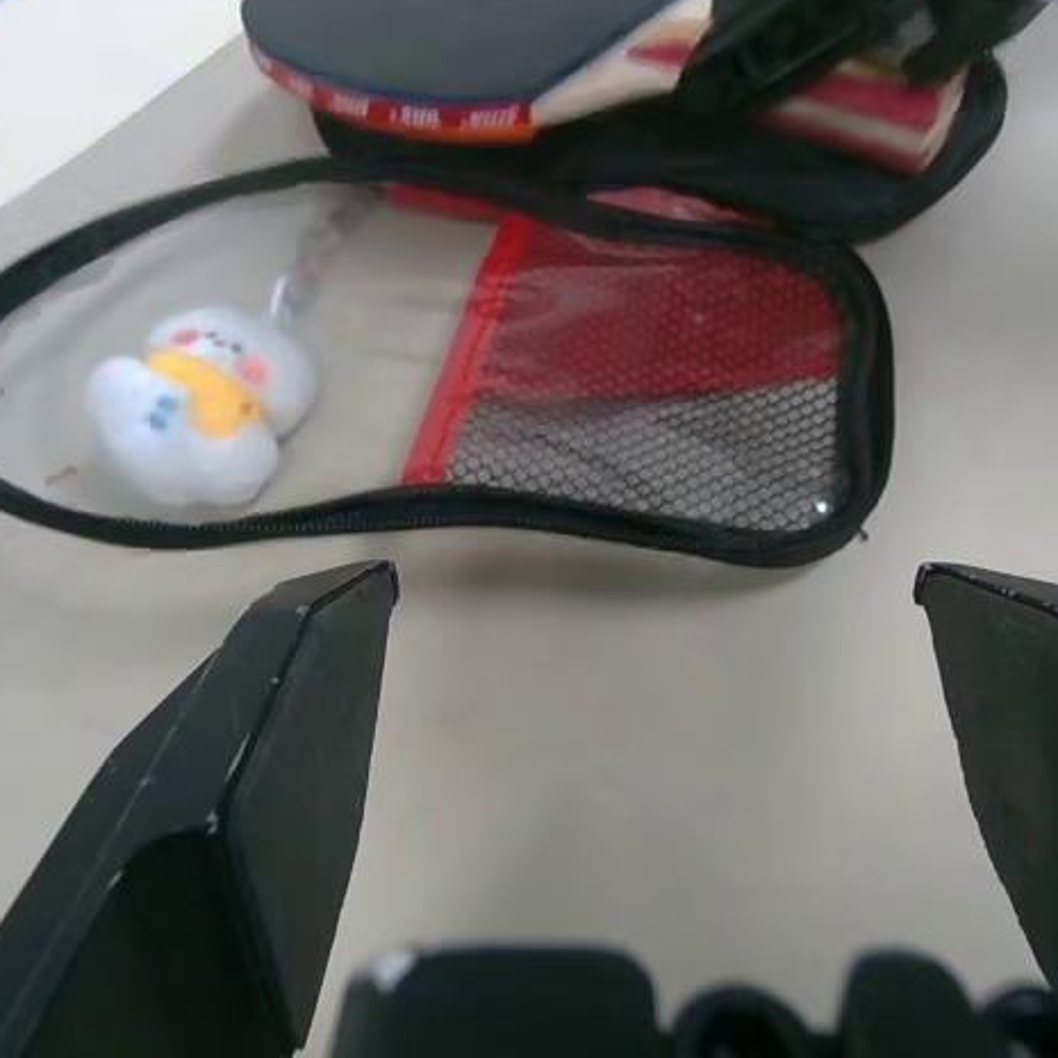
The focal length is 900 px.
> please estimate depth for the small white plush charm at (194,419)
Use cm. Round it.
about 21 cm
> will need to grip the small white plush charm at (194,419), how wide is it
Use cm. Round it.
about 5 cm
